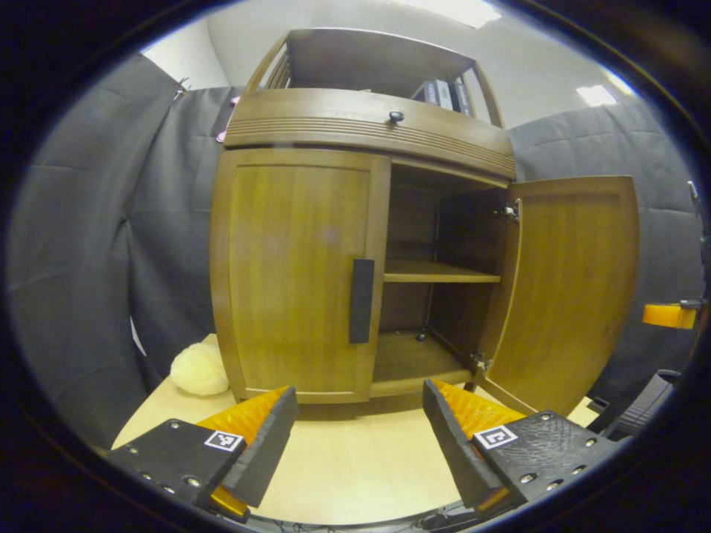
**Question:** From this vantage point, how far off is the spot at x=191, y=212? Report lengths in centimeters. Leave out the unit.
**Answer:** 74.8

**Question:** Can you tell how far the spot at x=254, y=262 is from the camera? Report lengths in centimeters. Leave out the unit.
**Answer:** 34.4

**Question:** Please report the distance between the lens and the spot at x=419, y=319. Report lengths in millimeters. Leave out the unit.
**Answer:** 815

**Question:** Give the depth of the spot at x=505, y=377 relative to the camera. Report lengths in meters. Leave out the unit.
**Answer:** 0.378

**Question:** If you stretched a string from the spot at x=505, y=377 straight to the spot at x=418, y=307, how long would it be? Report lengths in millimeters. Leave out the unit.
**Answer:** 451

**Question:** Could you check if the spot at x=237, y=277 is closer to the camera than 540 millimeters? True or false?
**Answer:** true

